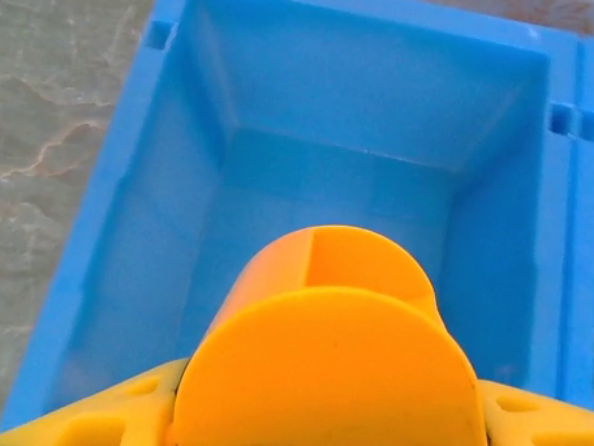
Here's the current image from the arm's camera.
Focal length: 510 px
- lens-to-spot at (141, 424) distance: 7.1cm
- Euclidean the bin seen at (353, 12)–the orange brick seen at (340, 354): 15.2cm
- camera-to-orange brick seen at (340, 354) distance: 6.0cm
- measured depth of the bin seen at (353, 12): 18.1cm
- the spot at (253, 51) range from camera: 21.5cm
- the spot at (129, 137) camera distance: 16.9cm
